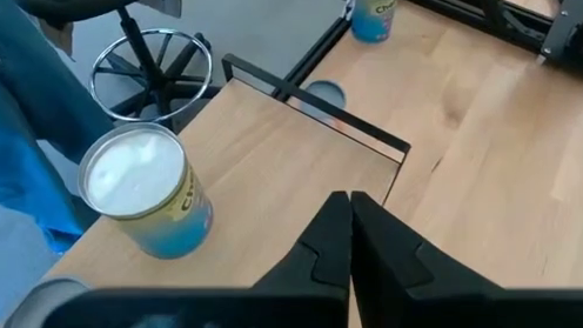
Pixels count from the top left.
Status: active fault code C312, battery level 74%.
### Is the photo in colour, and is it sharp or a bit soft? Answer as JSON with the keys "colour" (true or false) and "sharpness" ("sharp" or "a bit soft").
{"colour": true, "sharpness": "a bit soft"}

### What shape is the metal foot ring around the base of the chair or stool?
It is a round ring.

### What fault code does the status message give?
Fault code C312

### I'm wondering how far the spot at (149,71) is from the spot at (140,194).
~125.5 centimetres

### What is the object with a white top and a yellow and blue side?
It is a cylindrical can with a yellow and blue label.

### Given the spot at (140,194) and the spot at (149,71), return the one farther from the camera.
the spot at (149,71)

